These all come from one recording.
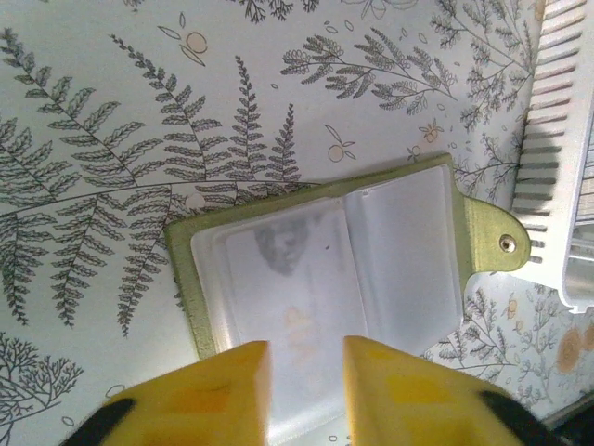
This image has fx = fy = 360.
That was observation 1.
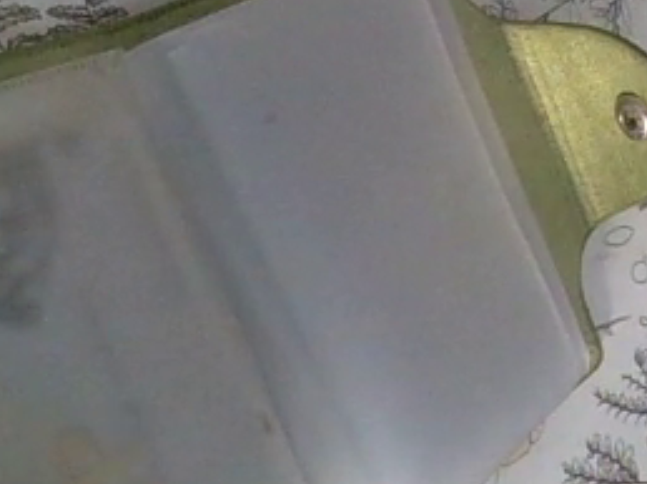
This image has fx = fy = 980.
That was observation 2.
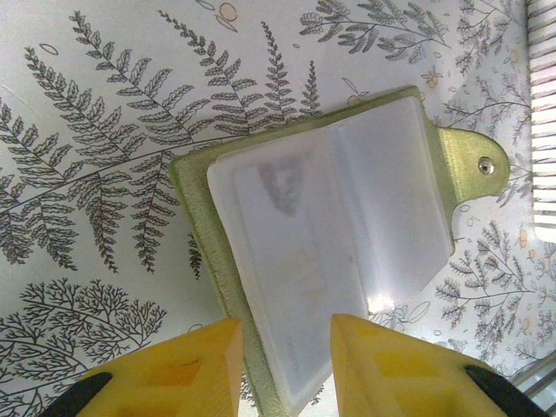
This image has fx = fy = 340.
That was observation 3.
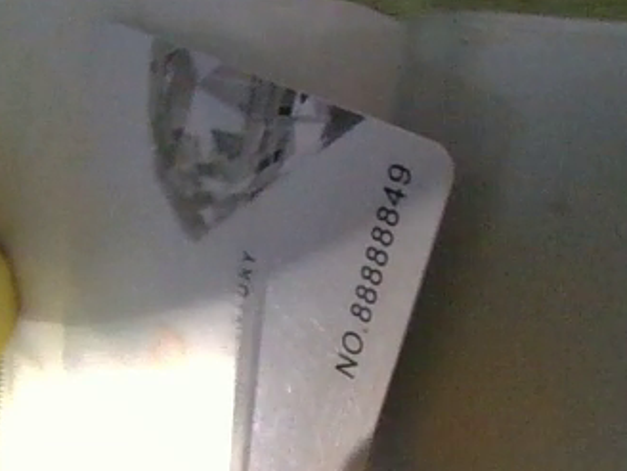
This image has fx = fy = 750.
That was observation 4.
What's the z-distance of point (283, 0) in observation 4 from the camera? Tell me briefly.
Depth: 0.095 m.
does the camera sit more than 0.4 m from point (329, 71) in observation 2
no
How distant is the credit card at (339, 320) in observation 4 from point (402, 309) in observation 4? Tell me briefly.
Roughly 0.009 m in a straight line.
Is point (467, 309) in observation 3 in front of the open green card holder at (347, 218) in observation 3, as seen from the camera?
no
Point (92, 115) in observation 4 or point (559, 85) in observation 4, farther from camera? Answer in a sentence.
My answer is point (92, 115) in observation 4.
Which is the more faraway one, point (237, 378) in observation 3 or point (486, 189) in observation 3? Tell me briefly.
point (486, 189) in observation 3
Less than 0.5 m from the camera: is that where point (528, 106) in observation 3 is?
yes
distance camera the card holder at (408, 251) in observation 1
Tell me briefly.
About 0.181 m.
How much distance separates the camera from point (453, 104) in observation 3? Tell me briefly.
Roughly 0.211 m from the viewpoint.
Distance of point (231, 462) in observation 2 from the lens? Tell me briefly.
Looks like 0.147 m.
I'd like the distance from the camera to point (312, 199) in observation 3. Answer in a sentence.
I'd estimate 0.136 m.
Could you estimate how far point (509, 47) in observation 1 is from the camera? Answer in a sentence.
I'd say 0.223 m.
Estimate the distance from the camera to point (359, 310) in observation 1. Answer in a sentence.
The camera is 0.168 m from point (359, 310) in observation 1.
